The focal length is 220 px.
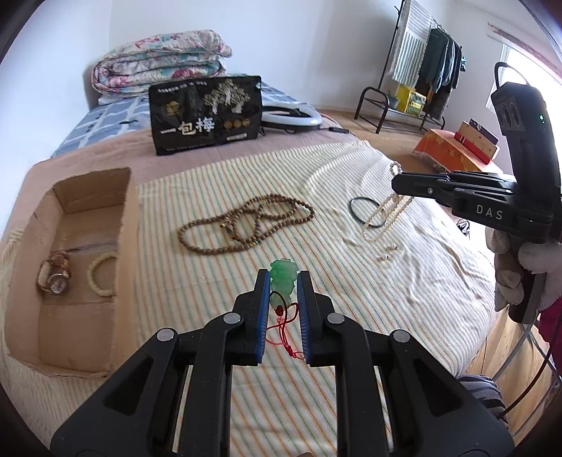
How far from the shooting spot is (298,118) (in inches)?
19.81

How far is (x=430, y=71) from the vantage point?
1.40m

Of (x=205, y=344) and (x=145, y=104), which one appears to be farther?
(x=145, y=104)

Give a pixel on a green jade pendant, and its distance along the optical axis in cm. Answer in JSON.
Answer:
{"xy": [283, 277], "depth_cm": 12.2}

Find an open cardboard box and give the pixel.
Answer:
(75, 260)

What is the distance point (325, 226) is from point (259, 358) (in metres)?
0.25

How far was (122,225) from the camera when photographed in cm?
17.2

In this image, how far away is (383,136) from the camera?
1.71m

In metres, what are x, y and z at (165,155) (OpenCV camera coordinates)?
(-0.236, -0.135, 0.380)

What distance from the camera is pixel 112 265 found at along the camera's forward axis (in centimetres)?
19.5

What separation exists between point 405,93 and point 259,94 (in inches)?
80.84

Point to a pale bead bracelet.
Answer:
[102, 272]

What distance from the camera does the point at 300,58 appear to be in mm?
1441

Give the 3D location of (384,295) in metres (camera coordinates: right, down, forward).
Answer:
(0.129, 0.092, 0.240)

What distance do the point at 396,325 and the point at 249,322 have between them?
21.5cm

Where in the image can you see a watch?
(55, 276)

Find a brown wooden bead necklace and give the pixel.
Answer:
(245, 225)

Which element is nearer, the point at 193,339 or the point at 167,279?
the point at 193,339

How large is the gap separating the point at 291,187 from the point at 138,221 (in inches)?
9.50

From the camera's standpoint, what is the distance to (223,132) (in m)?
0.42

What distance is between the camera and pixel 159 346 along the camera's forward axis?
57 mm

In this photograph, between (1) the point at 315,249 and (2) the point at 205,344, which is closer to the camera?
(2) the point at 205,344

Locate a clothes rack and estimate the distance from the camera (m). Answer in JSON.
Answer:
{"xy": [417, 70], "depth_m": 1.462}
